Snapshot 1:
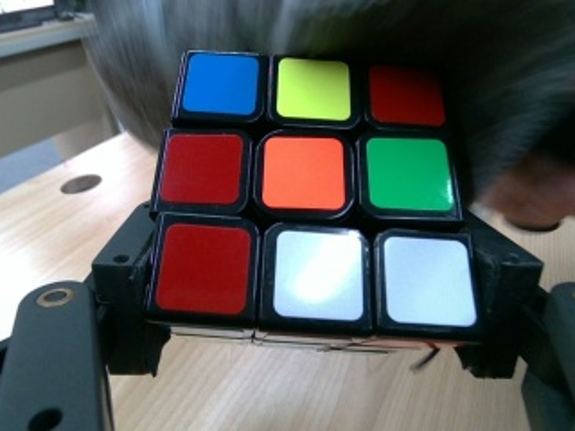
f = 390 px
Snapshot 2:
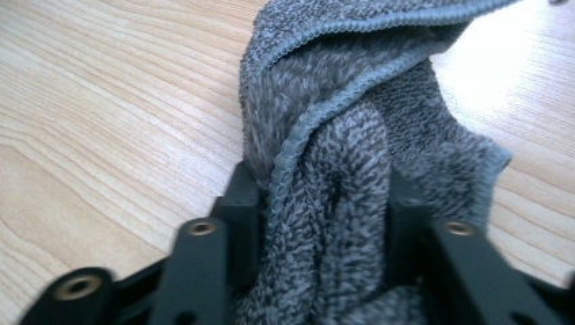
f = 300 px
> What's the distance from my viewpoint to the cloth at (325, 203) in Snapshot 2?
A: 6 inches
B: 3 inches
B: 3 inches
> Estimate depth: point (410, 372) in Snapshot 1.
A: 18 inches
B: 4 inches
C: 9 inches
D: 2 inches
C: 9 inches
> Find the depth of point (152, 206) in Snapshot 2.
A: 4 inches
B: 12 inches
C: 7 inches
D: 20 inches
A: 4 inches
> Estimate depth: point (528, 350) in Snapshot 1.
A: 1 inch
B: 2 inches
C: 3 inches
C: 3 inches
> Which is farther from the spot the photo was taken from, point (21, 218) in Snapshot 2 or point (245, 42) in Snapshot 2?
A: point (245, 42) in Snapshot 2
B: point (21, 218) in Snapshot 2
A: point (245, 42) in Snapshot 2
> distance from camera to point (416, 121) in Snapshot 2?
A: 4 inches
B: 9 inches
A: 4 inches
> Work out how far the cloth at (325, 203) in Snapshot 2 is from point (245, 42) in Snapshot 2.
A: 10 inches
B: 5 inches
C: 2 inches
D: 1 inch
B: 5 inches
